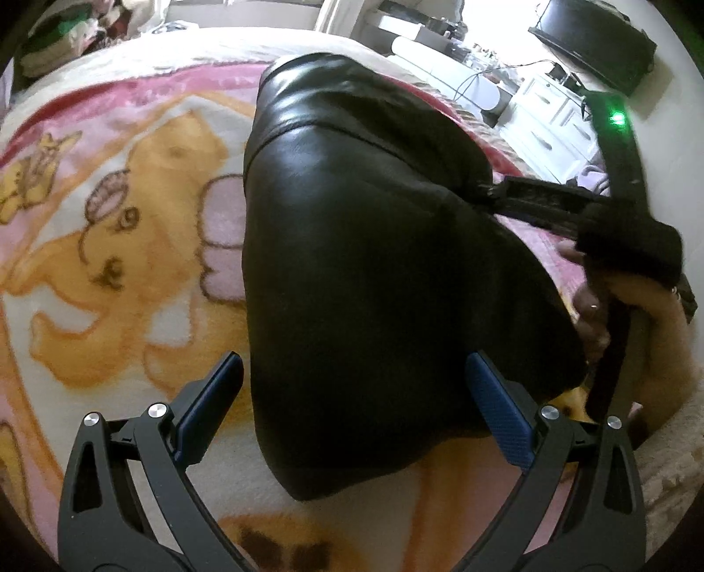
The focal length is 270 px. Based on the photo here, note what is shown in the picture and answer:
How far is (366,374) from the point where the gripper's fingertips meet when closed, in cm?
4.3

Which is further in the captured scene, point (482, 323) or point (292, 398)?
point (482, 323)

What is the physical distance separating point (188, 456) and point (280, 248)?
7.8 cm

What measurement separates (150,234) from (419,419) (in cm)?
20.3

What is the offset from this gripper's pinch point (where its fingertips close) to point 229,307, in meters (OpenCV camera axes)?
(-0.072, -0.019, 0.018)

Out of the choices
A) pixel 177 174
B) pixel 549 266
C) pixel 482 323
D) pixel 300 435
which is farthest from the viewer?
pixel 549 266

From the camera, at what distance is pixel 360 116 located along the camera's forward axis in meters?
0.14

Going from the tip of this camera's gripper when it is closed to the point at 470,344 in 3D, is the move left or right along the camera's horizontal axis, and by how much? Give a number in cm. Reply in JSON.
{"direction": "right", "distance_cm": 5.1}

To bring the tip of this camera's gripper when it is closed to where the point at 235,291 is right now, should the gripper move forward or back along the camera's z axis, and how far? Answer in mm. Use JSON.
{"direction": "forward", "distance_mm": 24}

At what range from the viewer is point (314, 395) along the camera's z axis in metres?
0.08

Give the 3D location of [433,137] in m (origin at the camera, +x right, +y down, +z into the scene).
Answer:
(0.057, -0.101, 0.165)

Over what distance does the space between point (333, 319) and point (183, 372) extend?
3.80 inches

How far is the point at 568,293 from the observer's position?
27.0cm

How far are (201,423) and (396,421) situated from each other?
67mm

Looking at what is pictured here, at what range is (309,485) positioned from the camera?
83mm

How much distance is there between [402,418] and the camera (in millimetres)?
87

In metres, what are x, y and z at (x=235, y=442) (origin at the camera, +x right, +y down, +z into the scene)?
(-0.058, 0.081, 0.109)

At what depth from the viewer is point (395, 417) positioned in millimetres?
86

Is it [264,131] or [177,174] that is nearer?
[264,131]

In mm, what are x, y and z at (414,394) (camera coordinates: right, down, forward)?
(23, 41, 91)

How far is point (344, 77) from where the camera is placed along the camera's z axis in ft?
0.51

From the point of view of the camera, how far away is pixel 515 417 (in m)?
0.07

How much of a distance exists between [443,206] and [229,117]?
287 mm

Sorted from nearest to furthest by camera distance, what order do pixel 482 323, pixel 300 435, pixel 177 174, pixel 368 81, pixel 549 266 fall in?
pixel 300 435 < pixel 482 323 < pixel 368 81 < pixel 177 174 < pixel 549 266

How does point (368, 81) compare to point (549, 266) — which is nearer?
point (368, 81)

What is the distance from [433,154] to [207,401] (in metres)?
0.19

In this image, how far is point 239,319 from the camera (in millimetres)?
146
